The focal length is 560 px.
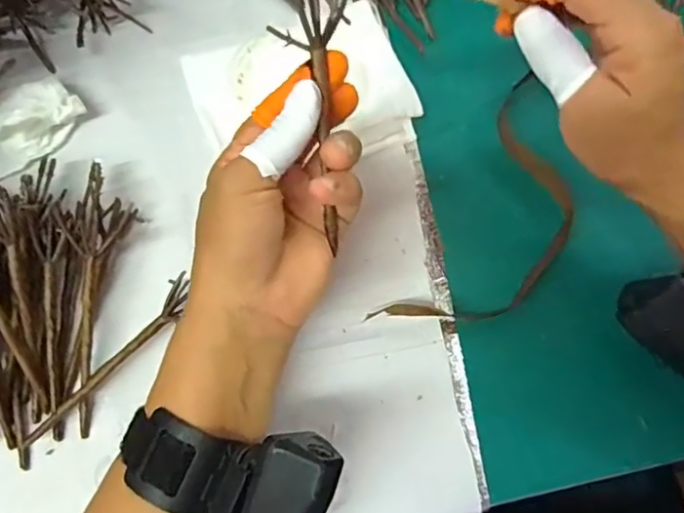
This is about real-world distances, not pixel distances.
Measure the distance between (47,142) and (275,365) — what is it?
220mm

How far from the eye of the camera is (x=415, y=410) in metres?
0.316

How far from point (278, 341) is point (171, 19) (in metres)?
0.263

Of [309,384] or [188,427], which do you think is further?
[309,384]

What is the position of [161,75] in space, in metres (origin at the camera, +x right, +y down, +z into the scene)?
(-0.121, -0.122, 0.375)

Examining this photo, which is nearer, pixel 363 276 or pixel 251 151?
pixel 251 151

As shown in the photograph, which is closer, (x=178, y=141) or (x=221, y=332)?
(x=221, y=332)

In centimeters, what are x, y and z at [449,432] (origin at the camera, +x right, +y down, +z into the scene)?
(5.9, 9.7, 31.1)

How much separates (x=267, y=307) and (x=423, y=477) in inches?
5.39

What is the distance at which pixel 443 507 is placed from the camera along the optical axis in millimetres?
304

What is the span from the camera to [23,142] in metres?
0.346

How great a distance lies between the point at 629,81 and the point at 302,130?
0.143m

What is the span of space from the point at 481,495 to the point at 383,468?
0.053m

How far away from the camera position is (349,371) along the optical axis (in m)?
0.321

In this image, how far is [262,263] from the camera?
24.4 centimetres

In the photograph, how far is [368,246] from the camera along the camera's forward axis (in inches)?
13.64

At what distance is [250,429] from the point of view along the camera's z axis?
0.258 meters

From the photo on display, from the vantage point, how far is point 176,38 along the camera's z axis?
15.21 inches

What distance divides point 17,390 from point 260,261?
16.7 cm

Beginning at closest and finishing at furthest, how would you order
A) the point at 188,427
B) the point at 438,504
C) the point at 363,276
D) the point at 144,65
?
the point at 188,427
the point at 438,504
the point at 363,276
the point at 144,65

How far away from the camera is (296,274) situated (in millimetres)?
260

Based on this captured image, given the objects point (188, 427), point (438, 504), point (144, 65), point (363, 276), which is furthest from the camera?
point (144, 65)

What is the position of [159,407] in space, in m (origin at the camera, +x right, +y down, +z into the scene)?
(-0.081, 0.067, 0.246)
